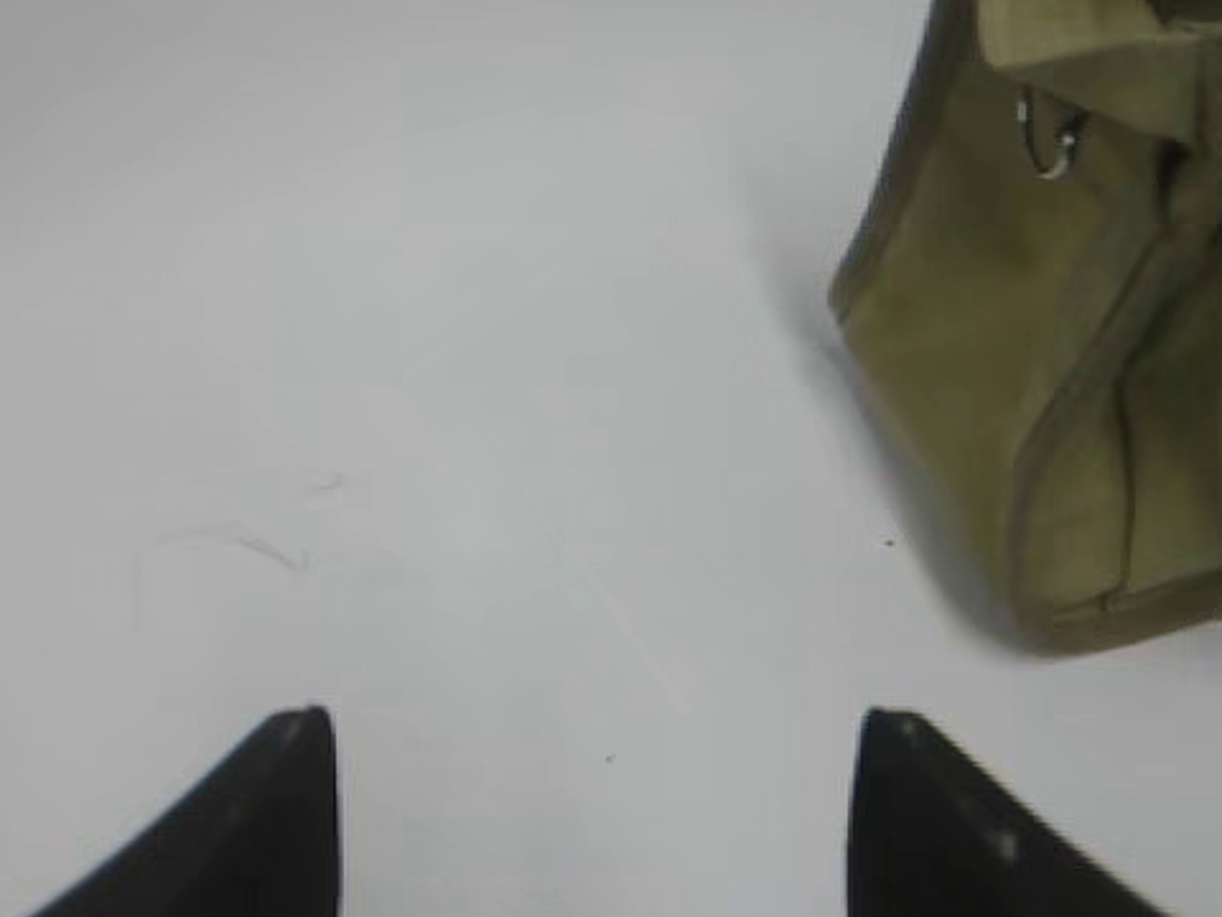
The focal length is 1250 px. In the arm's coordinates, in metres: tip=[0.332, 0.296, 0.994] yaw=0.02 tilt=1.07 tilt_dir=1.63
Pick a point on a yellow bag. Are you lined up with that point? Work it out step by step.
Yellow bag: at (1126, 383)
Spot straight below the gripper: below the image
Error right in the image ≈ 0.133 m
Error up in the image ≈ 0.180 m
Image right, in the arm's axes = (cos(yaw), sin(yaw)) = (cos(0.02), sin(0.02)) = (1.000, 0.020)
Image up, in the arm's axes = (-sin(yaw), cos(yaw)) = (-0.020, 1.000)
Move = error right × image right + error up × image up = 0.133 × (1.000, 0.020) + 0.180 × (-0.020, 1.000) = (0.129, 0.183) m
Goal = tip + move = (0.332, 0.296) + (0.129, 0.183) = (0.461, 0.479) m
Distance to move = √(0.129² + 0.183²) = 0.224 m
Lined up (within 0.02 m)? 0.224 ≥ 0.02, so no
